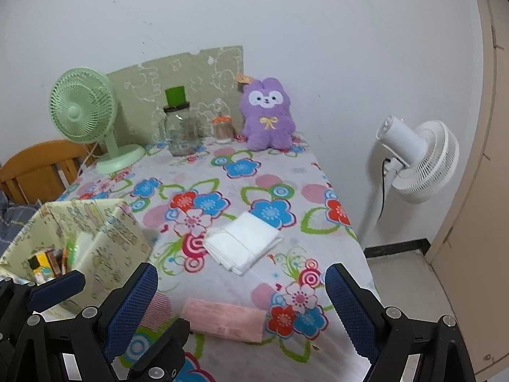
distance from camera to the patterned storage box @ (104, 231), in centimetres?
21.3 centimetres

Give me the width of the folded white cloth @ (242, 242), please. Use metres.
0.087 metres

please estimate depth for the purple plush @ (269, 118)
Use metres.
0.535 metres

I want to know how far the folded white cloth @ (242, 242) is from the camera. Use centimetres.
28.4 centimetres

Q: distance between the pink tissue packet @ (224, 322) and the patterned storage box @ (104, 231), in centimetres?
16.3 centimetres

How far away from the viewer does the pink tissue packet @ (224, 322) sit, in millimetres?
213 millimetres

